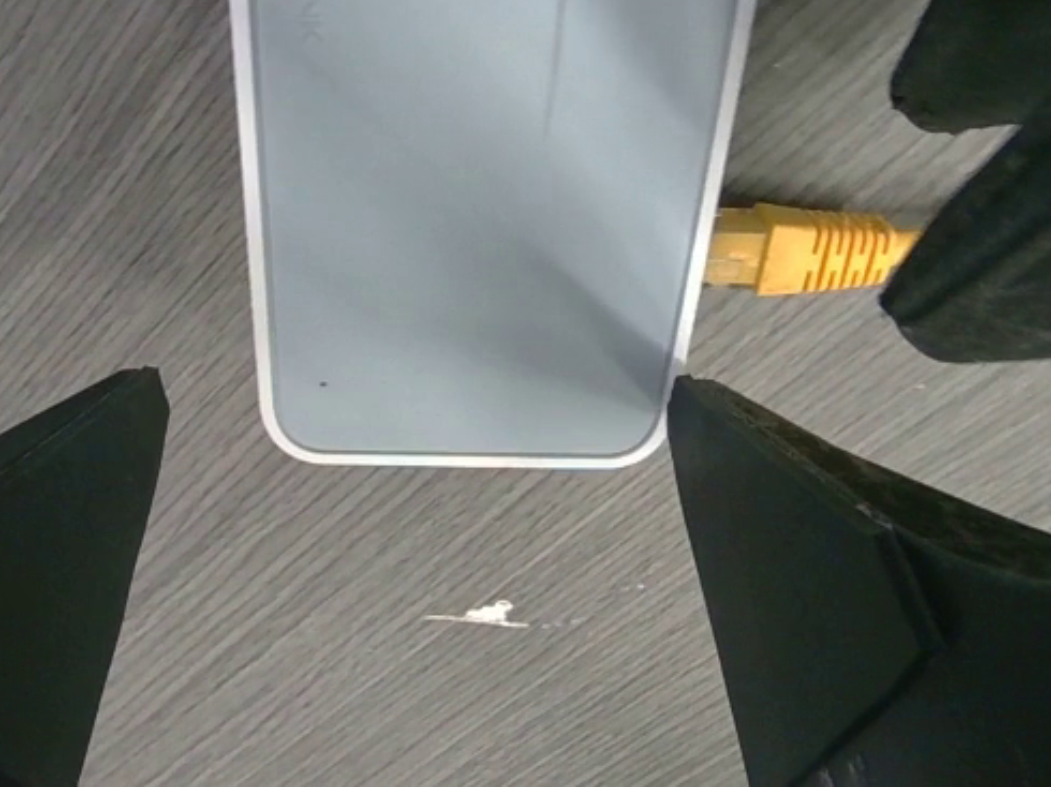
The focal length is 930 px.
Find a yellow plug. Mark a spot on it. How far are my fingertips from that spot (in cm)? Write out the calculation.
Where the fingertips would meet: pixel (410, 388), depth: about 14.9 cm
Yellow plug: pixel (781, 249), depth: about 14.8 cm
Ahead = object depth - fingertip depth = 14.8 - 14.9 = -0.1 cm
Right of the fingertips: about 5.9 cm
Down from the fingertips: about -2.2 cm
Straight-line distance = sqrt(ahead^2 + right^2 + down^2) = sqrt((-0.1)^2 + 5.9^2 + (-2.2)^2) = 6.3 cm
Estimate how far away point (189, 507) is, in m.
0.194
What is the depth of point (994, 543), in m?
0.078
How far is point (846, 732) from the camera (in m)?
0.087
